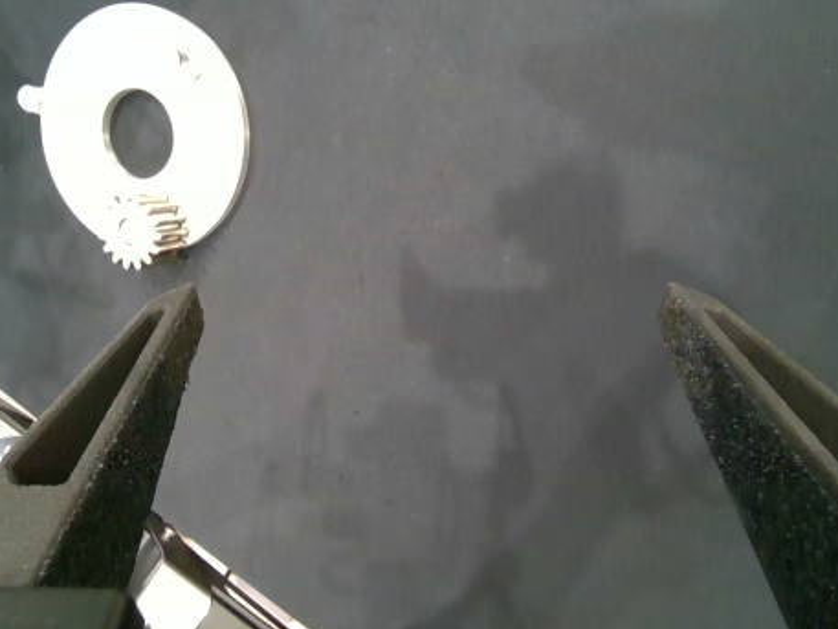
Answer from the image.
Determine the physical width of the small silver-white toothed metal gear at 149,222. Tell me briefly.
The small silver-white toothed metal gear at 149,222: about 4.0cm.
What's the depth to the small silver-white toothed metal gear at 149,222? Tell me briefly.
Somewhere near 32.2cm.
